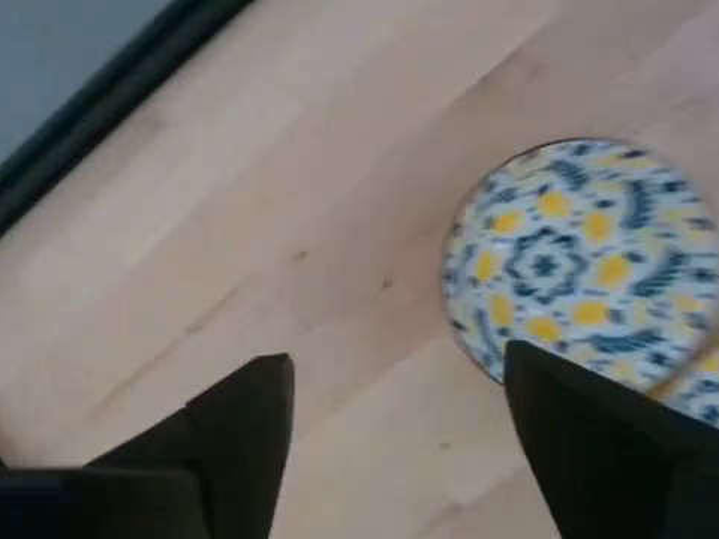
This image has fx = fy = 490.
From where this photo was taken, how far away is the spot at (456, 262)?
23.8cm
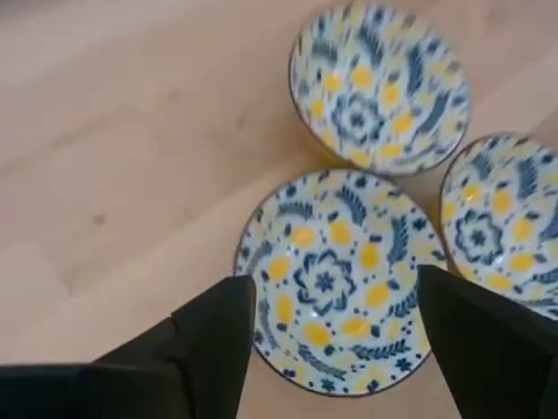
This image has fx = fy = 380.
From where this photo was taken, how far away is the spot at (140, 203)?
25.6cm
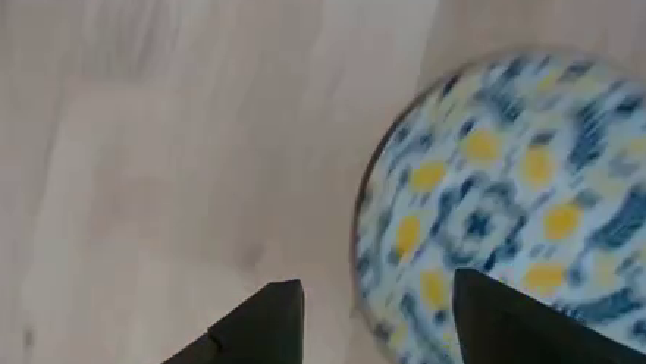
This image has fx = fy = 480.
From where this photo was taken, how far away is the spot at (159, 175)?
20.3cm
